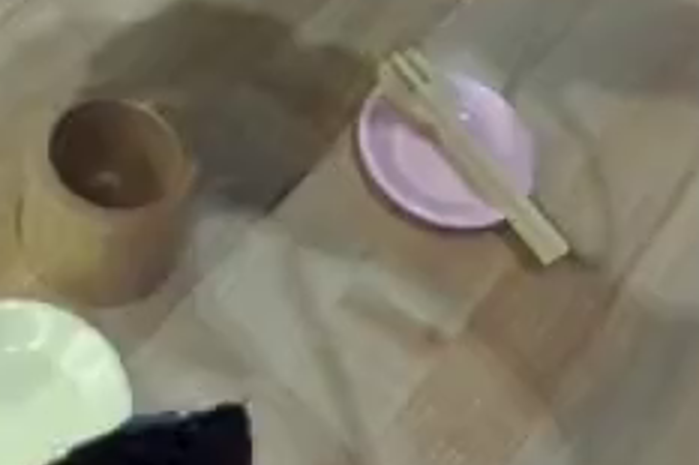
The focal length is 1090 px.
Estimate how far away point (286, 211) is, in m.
0.445
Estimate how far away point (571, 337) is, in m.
0.452
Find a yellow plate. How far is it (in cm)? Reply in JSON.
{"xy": [13, 385], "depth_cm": 38.5}
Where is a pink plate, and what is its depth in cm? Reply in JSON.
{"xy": [406, 166], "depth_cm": 46.2}
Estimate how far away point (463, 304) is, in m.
0.446
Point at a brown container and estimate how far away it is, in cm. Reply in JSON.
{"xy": [115, 169], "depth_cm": 40.6}
